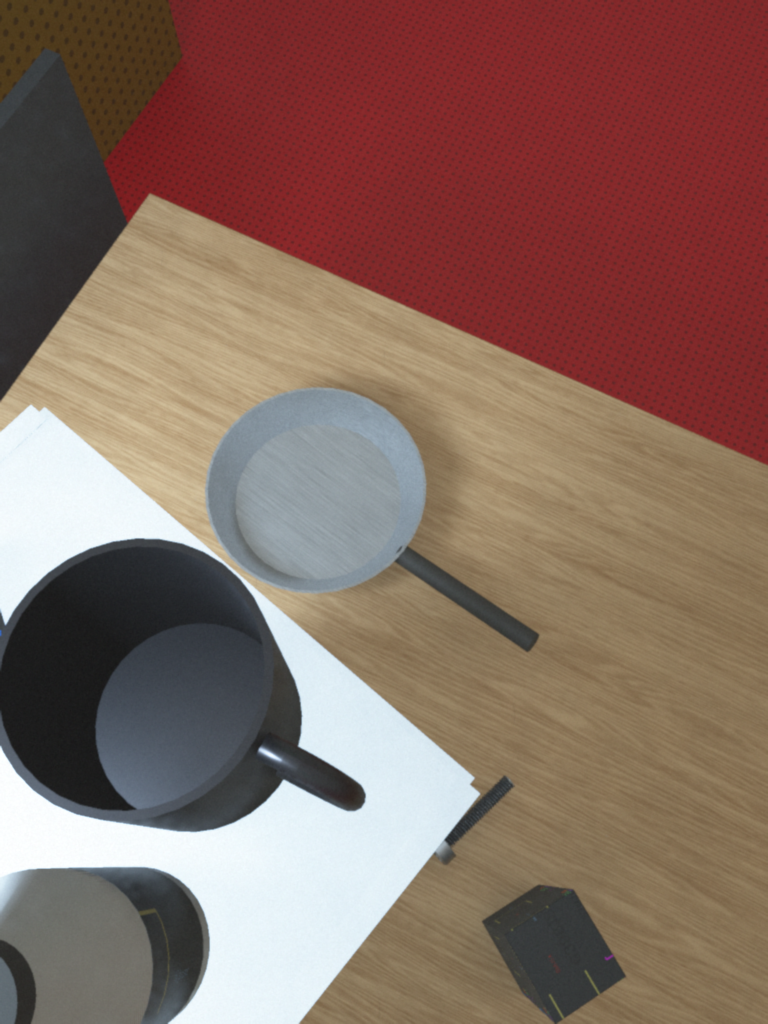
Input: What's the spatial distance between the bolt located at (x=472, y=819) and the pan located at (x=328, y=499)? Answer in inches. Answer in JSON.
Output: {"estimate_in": 14.8}
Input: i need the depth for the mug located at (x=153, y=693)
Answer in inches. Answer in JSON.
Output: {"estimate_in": 16.2}
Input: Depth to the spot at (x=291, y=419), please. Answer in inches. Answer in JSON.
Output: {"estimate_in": 43.6}
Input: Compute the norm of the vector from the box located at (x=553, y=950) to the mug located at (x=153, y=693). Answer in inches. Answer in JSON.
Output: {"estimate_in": 19.5}
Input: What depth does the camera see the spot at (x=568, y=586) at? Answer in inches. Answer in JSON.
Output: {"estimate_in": 41.6}
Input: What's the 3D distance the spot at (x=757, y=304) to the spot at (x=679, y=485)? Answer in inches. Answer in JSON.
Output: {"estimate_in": 40.2}
